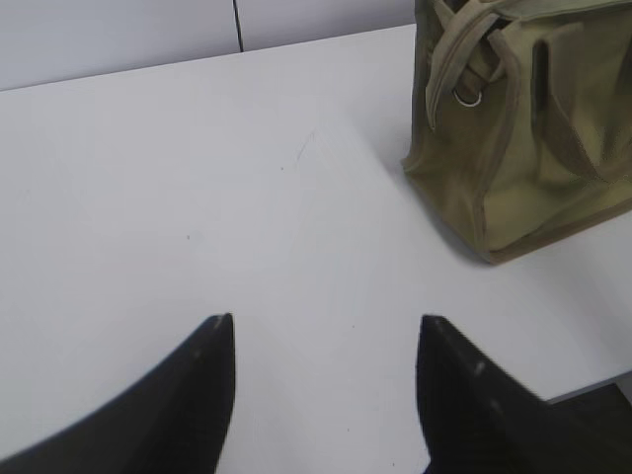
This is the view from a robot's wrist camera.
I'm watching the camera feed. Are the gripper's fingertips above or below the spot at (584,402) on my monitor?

Above.

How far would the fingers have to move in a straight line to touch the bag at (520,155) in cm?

29.8 centimetres.

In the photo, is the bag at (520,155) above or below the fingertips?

Above.

